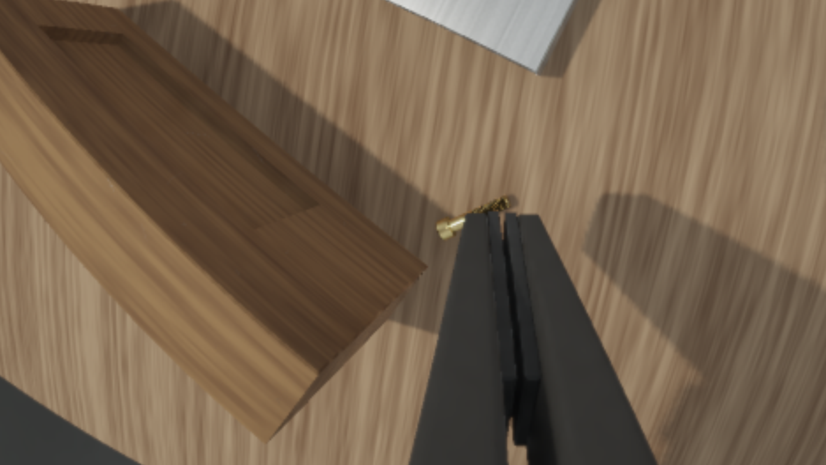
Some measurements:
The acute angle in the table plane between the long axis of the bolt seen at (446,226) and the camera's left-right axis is 27 degrees.
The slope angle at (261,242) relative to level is 90 degrees.
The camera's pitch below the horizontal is 69 degrees.
